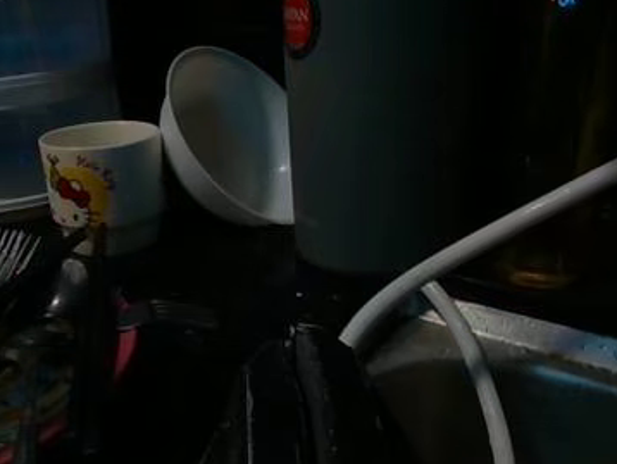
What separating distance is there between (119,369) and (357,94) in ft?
0.666

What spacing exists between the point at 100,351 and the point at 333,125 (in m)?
0.191

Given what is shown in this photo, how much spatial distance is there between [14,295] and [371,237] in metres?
0.213

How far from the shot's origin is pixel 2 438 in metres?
0.274

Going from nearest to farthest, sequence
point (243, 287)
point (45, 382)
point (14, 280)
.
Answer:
1. point (45, 382)
2. point (14, 280)
3. point (243, 287)

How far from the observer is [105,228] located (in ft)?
1.516

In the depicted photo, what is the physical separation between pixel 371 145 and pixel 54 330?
206 millimetres

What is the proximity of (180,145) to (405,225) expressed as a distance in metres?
0.157

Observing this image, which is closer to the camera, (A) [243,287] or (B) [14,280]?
(B) [14,280]

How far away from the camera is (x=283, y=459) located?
0.073 m

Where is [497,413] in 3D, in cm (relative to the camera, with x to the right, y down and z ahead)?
(10.3, 9.9, 38.8)

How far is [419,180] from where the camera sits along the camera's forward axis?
42.6 centimetres

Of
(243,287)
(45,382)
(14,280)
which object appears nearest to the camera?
(45,382)

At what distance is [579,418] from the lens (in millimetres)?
402

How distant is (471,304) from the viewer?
439 millimetres

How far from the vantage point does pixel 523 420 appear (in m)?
0.416

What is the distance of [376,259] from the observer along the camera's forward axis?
1.458 ft

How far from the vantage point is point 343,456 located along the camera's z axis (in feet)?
0.239

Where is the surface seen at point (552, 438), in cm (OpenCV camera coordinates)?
(14.0, 11.9, 41.1)

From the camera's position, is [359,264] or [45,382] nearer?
[45,382]

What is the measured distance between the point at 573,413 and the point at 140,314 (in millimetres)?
246

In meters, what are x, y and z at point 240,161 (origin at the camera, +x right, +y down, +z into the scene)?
(-0.052, -0.055, 0.545)

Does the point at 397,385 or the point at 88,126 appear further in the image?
the point at 88,126
